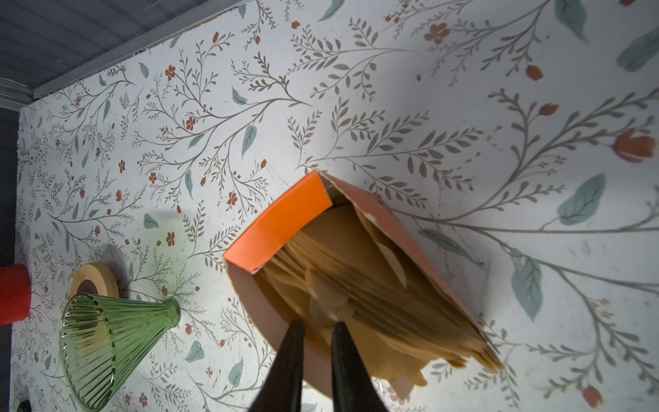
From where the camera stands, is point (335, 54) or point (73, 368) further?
point (73, 368)

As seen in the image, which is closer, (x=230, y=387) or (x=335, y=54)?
(x=335, y=54)

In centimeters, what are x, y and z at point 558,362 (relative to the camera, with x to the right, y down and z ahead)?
(14.1, 8.8, 13.5)

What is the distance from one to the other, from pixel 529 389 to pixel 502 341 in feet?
0.088

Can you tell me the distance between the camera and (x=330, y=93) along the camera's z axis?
0.200 metres

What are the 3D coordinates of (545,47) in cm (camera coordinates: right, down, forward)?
(14.0, -8.8, 14.1)

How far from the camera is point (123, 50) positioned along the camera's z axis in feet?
1.227

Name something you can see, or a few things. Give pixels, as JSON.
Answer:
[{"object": "coffee filters", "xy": [356, 256]}, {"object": "orange filter box", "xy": [281, 228]}]

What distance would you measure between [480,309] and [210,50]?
34.0 centimetres

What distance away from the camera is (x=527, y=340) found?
0.141 meters

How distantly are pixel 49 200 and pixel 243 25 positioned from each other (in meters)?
0.485

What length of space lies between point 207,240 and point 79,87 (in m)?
0.379

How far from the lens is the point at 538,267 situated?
14.0 cm

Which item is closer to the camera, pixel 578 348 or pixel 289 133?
pixel 578 348

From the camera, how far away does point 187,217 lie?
10.65 inches

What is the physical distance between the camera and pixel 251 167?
234mm

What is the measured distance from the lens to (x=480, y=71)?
155 millimetres

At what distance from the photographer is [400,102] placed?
176 mm
